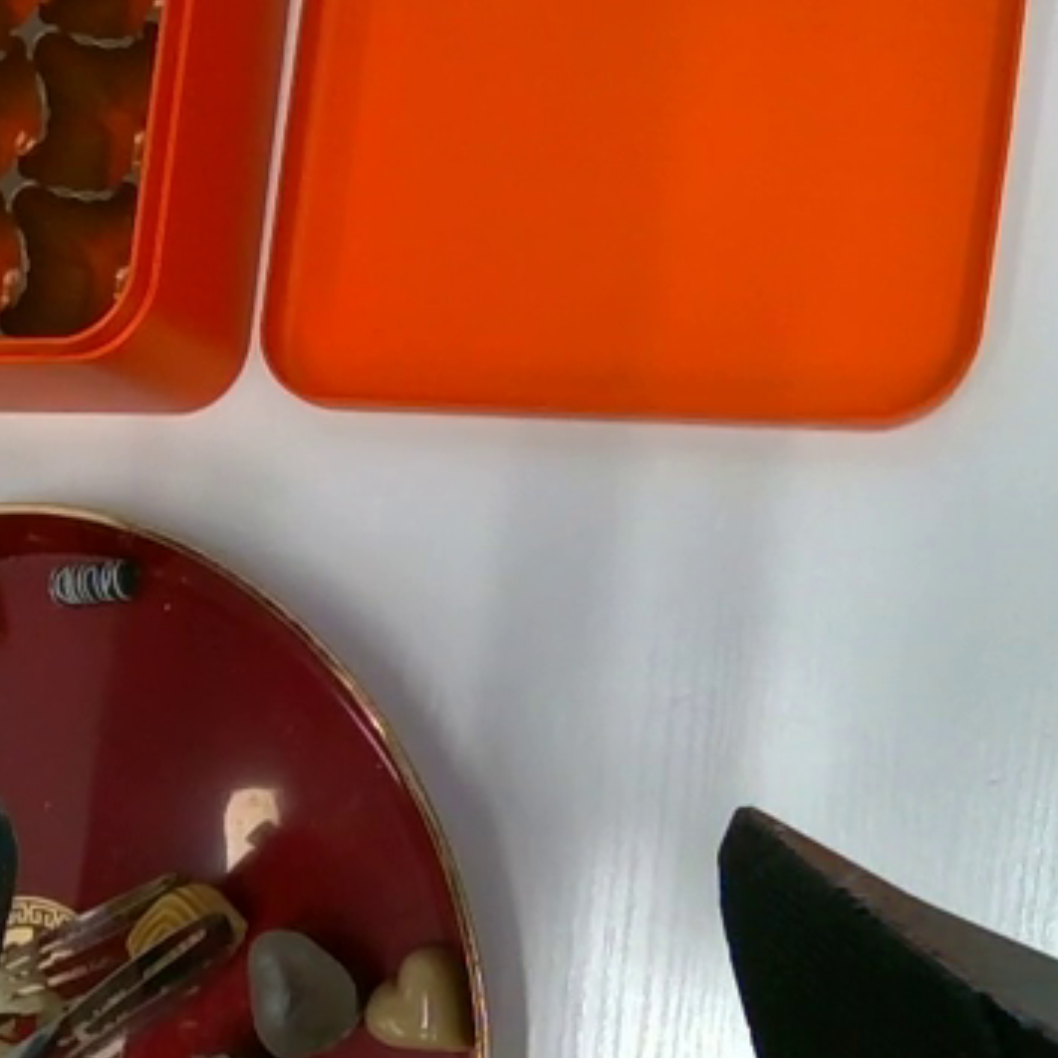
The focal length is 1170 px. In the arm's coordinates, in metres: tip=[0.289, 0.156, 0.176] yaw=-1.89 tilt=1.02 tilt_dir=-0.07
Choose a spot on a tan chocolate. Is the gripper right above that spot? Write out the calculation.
Tan chocolate: at (183, 913)
Where the gripper would land: (605, 820)
Gap right in the picture ~ -0.117 m
Gap up in the picture ~ -0.027 m
Picture right, in the arm's axes = (cos(yaw), sin(yaw)) = (cos(-1.89), sin(-1.89)) = (-0.314, -0.949)
Picture up, in the arm's axes = (-sin(yaw), cos(yaw)) = (0.949, -0.314)
Move = gap right * picture right + gap up * picture up = -0.117 * (-0.314, -0.949) + (-0.027) * (0.949, -0.314) = (0.011, 0.120) m
New position = tip + move = (0.289, 0.156) + (0.011, 0.120) = (0.300, 0.276) m
Distance to move = sqrt(0.011**2 + 0.120**2) = 0.121 m
Lined up (within 0.02 m)? 0.121 >= 0.02, so no
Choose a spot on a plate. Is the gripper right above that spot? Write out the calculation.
Plate: at (171, 697)
Where the gripper would land: (605, 820)
Gap right in the picture ~ -0.125 m
Gap up in the picture ~ 0.034 m
Picture right, in the arm's axes = (cos(yaw), sin(yaw)) = (cos(-1.89), sin(-1.89)) = (-0.314, -0.949)
Picture up, in the arm's axes = (-sin(yaw), cos(yaw)) = (0.949, -0.314)
Move = gap right * picture right + gap up * picture up = -0.125 * (-0.314, -0.949) + 0.034 * (0.949, -0.314) = (0.072, 0.108) m
New position = tip + move = (0.289, 0.156) + (0.072, 0.108) = (0.361, 0.264) m
Distance to move = sqrt(0.072**2 + 0.108**2) = 0.130 m
Lined up (within 0.02 m)? 0.130 >= 0.02, so no
